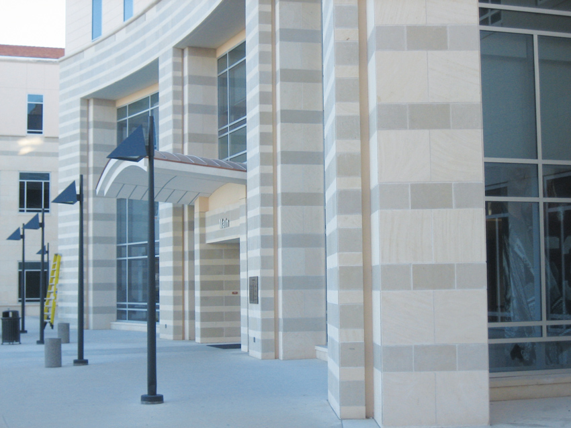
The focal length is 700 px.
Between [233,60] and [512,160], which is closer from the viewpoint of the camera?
[512,160]

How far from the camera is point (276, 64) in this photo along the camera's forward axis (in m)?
16.6

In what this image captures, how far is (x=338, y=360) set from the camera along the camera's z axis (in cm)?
898

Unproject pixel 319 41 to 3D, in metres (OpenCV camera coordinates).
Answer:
(0.80, -4.06, 16.47)

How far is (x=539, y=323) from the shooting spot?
9945 millimetres

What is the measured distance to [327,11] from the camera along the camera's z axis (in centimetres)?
998

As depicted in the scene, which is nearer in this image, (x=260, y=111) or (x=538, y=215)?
(x=538, y=215)

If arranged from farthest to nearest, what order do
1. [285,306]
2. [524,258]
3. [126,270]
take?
[126,270] > [285,306] > [524,258]

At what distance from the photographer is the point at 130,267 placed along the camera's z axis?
92.2 feet

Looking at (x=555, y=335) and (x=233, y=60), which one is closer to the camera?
(x=555, y=335)

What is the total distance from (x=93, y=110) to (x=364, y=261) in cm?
2260

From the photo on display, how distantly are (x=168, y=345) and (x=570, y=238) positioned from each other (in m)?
13.3

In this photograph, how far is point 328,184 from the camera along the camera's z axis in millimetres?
10203

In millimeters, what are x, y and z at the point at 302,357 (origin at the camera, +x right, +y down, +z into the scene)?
(390, 3266, 15898)

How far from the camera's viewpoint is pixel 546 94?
10445 mm

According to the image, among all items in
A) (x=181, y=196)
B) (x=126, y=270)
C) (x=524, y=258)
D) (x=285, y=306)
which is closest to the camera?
(x=524, y=258)

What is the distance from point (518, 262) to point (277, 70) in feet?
27.6

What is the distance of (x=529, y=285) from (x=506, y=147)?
202 cm

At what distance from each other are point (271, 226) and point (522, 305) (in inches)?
289

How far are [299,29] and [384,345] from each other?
10.1 meters

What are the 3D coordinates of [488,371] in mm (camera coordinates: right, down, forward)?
(2583, 2011, 8875)

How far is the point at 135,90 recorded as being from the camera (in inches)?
1093

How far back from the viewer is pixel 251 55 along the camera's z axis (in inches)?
676
